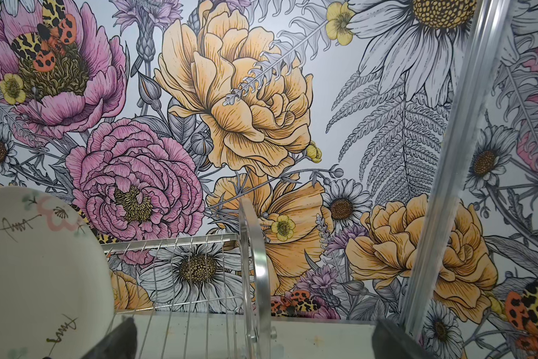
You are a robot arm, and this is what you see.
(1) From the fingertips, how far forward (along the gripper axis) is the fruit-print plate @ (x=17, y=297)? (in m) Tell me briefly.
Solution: 0.095 m more.
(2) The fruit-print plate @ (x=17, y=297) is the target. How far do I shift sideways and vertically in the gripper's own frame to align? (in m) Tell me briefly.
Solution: Shift 0.210 m to the left and 0.084 m down.
